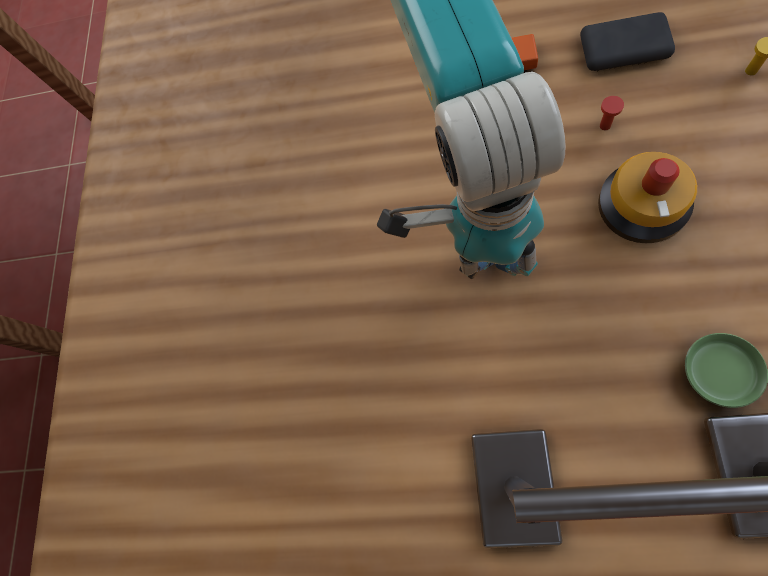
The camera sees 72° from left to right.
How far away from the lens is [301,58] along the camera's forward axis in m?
0.695

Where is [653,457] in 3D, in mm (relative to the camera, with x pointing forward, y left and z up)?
(479, -246, -155)

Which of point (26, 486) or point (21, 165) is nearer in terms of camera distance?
point (26, 486)

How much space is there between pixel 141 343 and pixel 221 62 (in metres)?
0.393

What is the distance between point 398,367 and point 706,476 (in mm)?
296

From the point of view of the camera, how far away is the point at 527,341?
1.742ft

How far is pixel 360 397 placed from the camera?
54.5cm

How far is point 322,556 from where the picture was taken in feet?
1.658

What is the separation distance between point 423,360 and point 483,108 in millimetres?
293

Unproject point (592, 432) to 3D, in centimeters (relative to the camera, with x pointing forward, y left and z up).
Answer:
(49.5, -19.6, -13.6)

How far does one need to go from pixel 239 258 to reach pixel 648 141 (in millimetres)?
478

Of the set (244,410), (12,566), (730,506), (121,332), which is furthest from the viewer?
(12,566)

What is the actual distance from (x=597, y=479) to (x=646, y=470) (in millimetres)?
44

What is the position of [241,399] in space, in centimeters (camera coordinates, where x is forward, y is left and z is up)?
(56.8, 15.4, -12.1)

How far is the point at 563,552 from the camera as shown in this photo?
1.540 feet

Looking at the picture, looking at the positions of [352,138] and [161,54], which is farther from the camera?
[161,54]

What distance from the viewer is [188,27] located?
2.462ft

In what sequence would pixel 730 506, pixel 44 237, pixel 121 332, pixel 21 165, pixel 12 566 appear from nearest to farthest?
pixel 730 506 → pixel 121 332 → pixel 12 566 → pixel 44 237 → pixel 21 165

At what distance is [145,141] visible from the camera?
0.701 meters

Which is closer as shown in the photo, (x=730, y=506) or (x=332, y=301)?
(x=730, y=506)

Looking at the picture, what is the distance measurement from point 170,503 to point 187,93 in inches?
20.41

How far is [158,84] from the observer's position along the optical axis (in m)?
0.728

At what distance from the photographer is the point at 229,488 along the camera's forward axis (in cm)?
54.1
